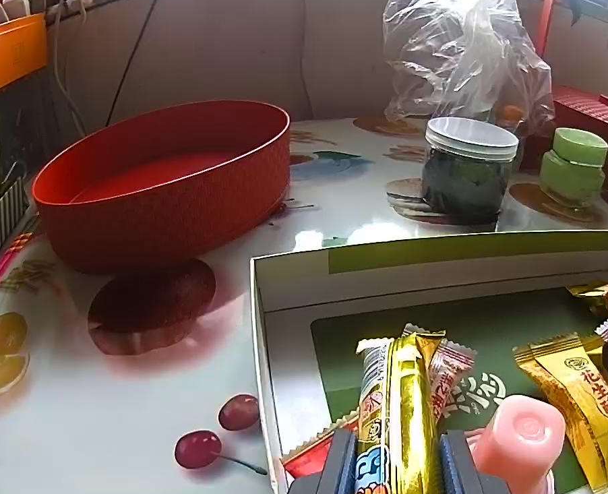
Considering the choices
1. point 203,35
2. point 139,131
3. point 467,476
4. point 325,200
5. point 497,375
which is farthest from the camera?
point 203,35

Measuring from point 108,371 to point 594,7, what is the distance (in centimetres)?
73.4

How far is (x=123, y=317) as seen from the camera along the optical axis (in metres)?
0.227

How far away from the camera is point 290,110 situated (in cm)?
55.1

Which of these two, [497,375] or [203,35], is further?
[203,35]

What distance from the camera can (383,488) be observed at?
85 millimetres

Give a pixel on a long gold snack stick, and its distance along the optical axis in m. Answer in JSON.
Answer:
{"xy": [398, 478], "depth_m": 0.087}

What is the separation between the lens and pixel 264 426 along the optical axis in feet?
0.410

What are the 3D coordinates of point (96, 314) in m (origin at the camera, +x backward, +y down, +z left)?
(-0.230, 0.033, 0.128)

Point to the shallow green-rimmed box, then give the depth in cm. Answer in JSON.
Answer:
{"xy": [465, 259], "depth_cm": 21.6}

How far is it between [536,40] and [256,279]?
1.352ft

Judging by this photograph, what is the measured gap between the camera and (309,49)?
50.8 cm

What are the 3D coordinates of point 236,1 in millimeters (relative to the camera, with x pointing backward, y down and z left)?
(-472, -323, 104)

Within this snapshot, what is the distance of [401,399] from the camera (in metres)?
0.112

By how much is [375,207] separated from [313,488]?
0.814 feet

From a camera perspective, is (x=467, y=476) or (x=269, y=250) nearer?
(x=467, y=476)

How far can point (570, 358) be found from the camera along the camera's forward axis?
0.159 m

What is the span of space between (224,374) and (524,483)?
0.138 metres

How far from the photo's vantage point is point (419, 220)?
29.2 centimetres
